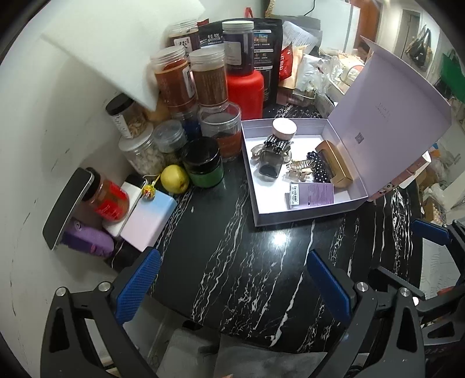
> Rotate the picture 90 degrees anticlockwise: which edge, top or bottom, is the gold carton located at (336, 162) now closer to?
[1] top [2] bottom
[1]
> Which of the green jar or the red bottle located at (246, 90) has the larger y coordinate if y increases downward in the image?
[1] the green jar [2] the red bottle
[1]
> Making a two-panel strip of the green jar and the purple card located at (315, 195) arranged as they are in the photo, which panel goes on the left, the purple card located at (315, 195) or the green jar?
[1] the purple card [2] the green jar
[2]
> Sweeping across the picture rightward, which of the green jar or the purple card located at (315, 195) gets touched last?
[1] the purple card [2] the green jar
[1]
